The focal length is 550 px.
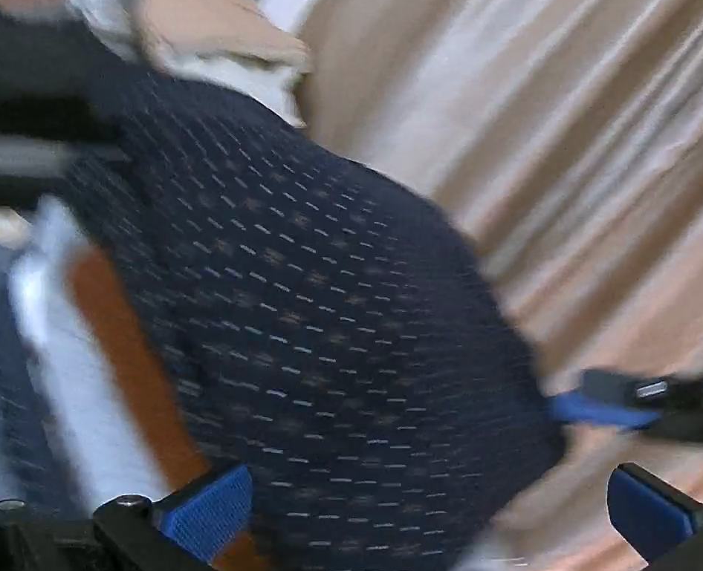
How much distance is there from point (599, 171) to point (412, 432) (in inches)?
35.29

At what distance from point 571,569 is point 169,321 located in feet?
3.394

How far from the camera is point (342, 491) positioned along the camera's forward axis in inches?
6.76

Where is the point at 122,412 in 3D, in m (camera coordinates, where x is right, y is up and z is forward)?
(-0.107, -0.056, 0.237)

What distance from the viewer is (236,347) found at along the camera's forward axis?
18.8cm

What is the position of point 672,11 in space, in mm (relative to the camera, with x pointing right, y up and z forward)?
(575, 533, 819)

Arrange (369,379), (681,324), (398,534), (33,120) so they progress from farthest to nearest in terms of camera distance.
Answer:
1. (681,324)
2. (33,120)
3. (369,379)
4. (398,534)

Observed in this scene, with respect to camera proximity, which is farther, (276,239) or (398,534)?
(276,239)

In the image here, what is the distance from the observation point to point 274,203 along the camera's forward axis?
228 mm

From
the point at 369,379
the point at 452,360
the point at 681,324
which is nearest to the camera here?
the point at 369,379

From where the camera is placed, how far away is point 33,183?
0.427 metres

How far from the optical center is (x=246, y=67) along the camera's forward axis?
49.96 inches

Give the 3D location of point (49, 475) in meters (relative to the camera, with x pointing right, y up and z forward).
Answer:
(-0.169, -0.098, 0.258)

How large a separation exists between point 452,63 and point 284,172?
97.6cm

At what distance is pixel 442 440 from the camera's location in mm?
201

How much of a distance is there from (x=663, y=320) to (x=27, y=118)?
36.52 inches

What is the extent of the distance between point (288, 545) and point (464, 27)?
1133 mm

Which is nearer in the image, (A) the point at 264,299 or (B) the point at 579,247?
(A) the point at 264,299

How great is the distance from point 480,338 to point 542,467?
0.234ft

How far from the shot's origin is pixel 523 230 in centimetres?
102.5

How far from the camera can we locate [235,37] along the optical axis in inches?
48.17

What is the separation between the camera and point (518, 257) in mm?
1030

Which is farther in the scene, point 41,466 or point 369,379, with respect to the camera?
point 41,466
